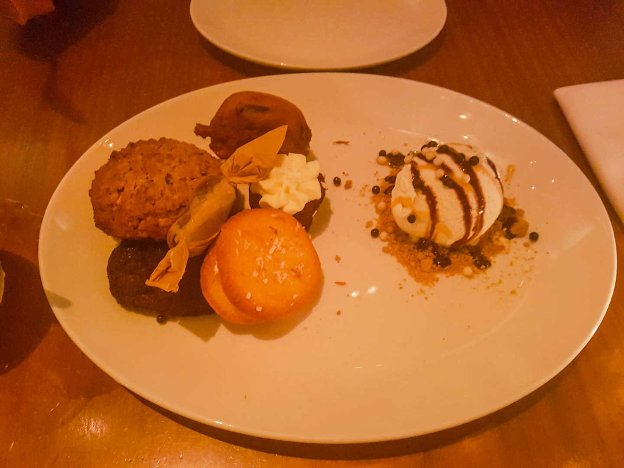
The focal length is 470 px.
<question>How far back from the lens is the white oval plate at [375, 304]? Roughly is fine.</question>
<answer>26 cm.</answer>
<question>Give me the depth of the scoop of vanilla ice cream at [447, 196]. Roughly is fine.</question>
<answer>27 cm.</answer>
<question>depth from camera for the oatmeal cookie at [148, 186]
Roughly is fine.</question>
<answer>24 cm.</answer>
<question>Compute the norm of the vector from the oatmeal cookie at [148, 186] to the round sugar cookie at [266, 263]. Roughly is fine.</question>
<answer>7 cm.</answer>
